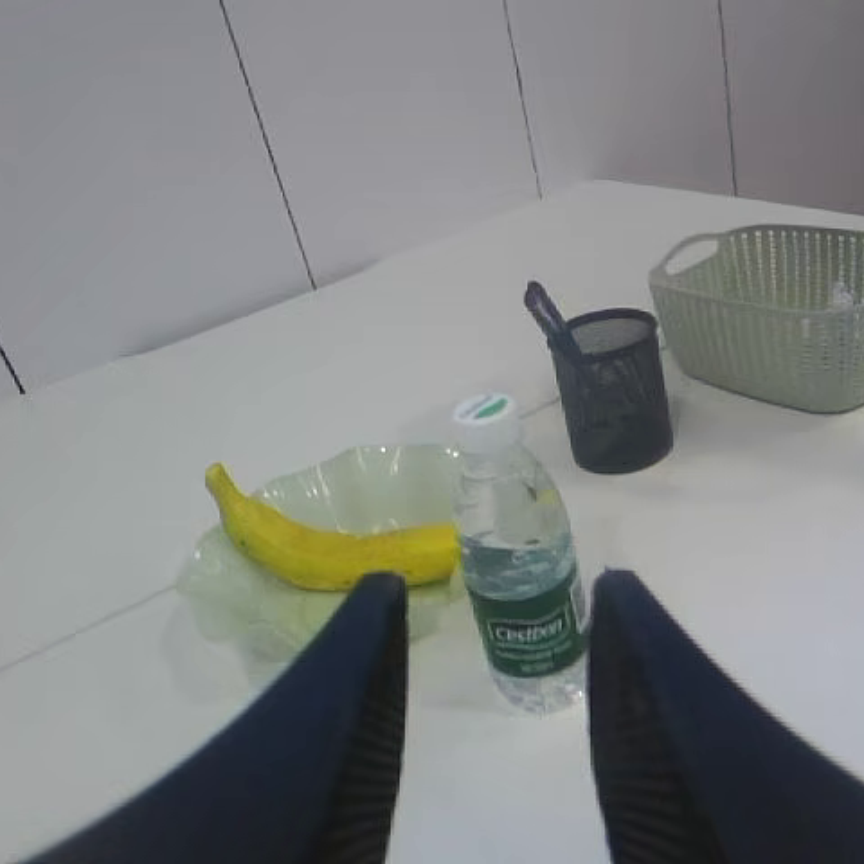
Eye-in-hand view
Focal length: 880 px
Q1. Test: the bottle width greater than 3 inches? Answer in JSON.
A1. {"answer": false}

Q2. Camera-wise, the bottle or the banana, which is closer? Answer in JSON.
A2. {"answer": "bottle"}

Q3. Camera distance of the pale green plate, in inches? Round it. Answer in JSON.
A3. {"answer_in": 26}

